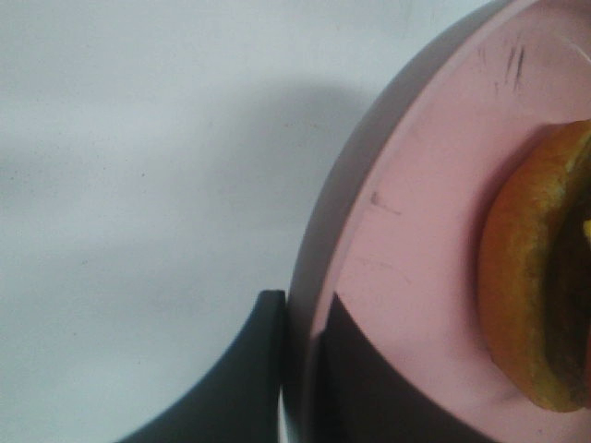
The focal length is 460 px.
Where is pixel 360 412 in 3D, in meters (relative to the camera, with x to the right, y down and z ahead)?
(0.009, 0.030, 0.066)

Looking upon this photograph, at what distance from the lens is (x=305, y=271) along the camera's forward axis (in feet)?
0.323

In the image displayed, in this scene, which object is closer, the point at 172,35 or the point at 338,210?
the point at 338,210

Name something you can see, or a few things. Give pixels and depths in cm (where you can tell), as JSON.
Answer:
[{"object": "plate", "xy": [406, 240]}, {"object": "burger", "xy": [531, 278], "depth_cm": 13.5}]

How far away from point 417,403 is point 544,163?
10.2 centimetres

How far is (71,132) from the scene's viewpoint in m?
0.210

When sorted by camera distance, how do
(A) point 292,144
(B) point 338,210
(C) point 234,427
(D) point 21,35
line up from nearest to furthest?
(C) point 234,427
(B) point 338,210
(D) point 21,35
(A) point 292,144

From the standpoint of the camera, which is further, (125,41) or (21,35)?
(125,41)

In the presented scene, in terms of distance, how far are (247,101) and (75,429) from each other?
20.7 centimetres

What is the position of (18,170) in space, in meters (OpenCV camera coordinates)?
(-0.120, -0.014, 0.202)

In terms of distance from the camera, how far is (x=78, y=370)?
0.813 ft

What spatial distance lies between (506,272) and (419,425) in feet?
0.298

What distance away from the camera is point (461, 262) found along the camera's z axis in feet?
0.504

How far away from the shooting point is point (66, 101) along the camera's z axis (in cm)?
20.5

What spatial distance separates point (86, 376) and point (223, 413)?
222mm

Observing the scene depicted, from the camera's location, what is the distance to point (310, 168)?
30.4cm

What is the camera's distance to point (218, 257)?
0.280 m

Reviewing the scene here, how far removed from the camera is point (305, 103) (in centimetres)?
28.4
